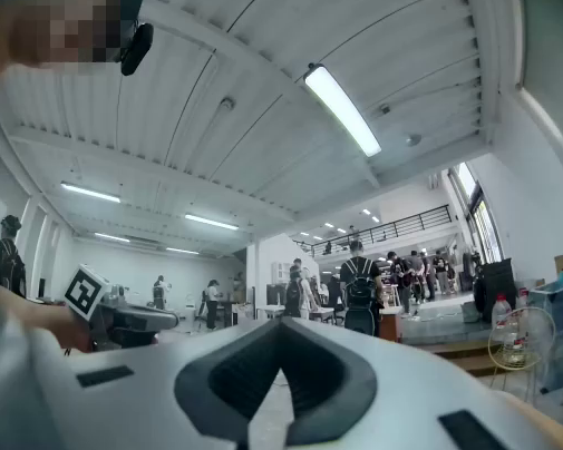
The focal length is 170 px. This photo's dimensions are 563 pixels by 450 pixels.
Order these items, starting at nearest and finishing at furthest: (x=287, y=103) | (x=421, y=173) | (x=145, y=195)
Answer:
(x=287, y=103) → (x=421, y=173) → (x=145, y=195)

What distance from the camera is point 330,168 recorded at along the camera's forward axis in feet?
8.28

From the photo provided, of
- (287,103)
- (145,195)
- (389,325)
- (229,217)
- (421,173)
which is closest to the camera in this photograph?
(287,103)

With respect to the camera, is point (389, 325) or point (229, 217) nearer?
point (389, 325)

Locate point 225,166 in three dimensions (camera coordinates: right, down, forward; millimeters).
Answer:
(-819, -870, 2352)

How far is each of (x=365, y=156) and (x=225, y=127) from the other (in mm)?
1932

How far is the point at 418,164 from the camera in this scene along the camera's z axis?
7.129 ft

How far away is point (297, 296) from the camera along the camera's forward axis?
2.62 m

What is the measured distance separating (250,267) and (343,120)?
4.38 meters

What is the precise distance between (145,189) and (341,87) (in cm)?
344.4

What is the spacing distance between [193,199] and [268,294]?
306.3cm

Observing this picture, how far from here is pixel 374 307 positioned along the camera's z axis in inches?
64.29

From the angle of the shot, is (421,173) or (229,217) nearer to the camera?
(421,173)

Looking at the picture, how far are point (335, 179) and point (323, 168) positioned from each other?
39.4 cm

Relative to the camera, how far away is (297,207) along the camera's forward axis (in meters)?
3.70

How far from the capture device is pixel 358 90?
1357mm

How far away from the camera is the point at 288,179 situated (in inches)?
108.59

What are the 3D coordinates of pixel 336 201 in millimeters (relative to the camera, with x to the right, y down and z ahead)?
(1078, -480, 3222)

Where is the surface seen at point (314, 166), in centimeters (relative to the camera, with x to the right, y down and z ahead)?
(50.6, -89.2, 246.4)

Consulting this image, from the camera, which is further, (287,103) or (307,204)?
(307,204)

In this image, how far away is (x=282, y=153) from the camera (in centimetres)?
218.9

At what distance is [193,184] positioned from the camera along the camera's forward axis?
2.46m

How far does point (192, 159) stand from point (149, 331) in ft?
8.19
